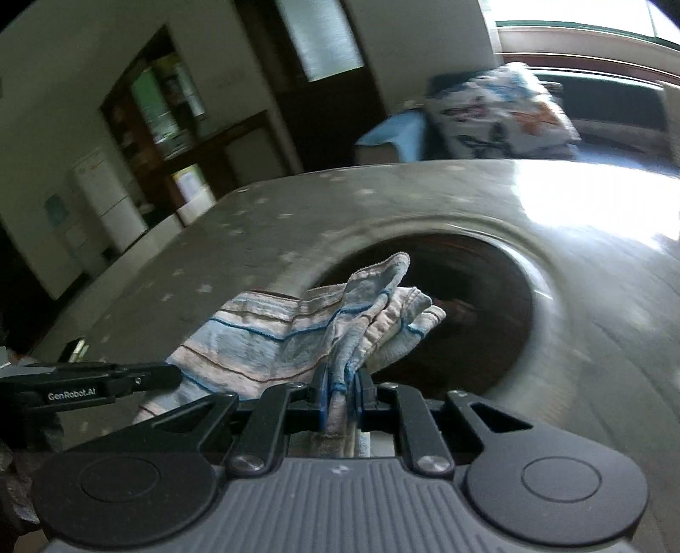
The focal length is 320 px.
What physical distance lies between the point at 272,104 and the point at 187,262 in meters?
2.16

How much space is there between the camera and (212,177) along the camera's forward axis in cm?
295.6

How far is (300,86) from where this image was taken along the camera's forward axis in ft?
6.95

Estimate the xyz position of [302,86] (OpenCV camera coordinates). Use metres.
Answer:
(-0.314, -1.662, 2.112)

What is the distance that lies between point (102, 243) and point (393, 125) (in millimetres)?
4214

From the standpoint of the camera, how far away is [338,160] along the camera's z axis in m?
2.40

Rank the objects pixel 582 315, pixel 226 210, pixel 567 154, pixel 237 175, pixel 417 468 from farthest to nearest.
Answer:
pixel 237 175, pixel 567 154, pixel 226 210, pixel 582 315, pixel 417 468

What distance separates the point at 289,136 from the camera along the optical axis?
7.493 feet

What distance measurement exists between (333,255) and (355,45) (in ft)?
6.39

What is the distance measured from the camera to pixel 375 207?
17.12 inches

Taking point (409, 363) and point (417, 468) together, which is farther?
point (409, 363)

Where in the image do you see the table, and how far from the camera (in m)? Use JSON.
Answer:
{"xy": [574, 340], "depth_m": 0.183}

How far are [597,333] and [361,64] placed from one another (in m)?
2.12

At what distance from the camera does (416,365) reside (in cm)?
22.4

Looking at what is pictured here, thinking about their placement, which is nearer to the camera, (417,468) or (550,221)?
(417,468)

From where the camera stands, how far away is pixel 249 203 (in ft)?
2.10

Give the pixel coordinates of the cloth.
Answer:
(272, 336)

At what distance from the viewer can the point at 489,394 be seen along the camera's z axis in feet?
0.61

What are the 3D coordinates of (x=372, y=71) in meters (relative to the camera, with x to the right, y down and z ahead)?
(0.199, -1.417, 1.631)
